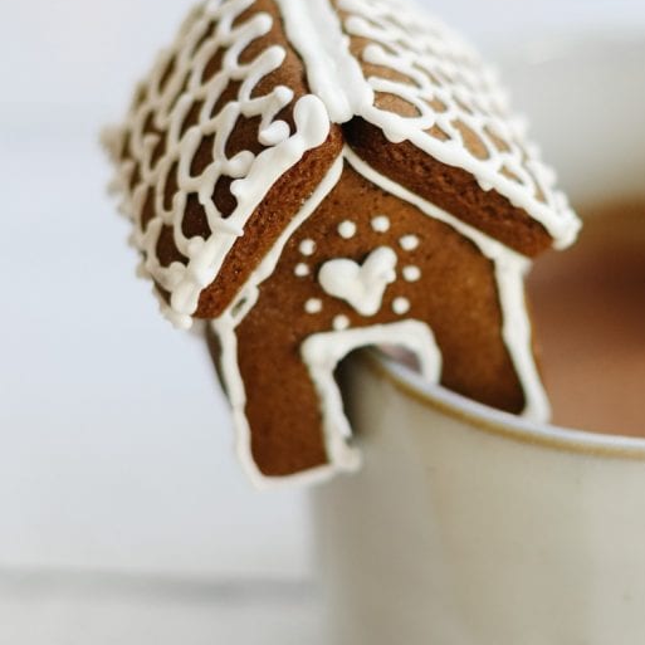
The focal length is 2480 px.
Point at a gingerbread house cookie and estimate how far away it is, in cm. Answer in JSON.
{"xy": [332, 203], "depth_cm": 28.9}
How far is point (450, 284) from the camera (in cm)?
30.1
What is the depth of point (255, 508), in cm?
40.1
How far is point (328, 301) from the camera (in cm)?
29.5
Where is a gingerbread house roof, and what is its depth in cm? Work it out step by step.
Position in the image: (292, 117)
Opposite edges: (116, 164), (488, 71)
Span in pixels = √((488 − 116)² + (164 − 71)²) = 383 px
Actual span ≈ 4.6 cm
Distance = focal length × actual span / span in pixels = 2480 × 4.6 / 383 = 29.8 cm
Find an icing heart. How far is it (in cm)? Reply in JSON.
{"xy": [360, 281], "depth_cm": 29.4}
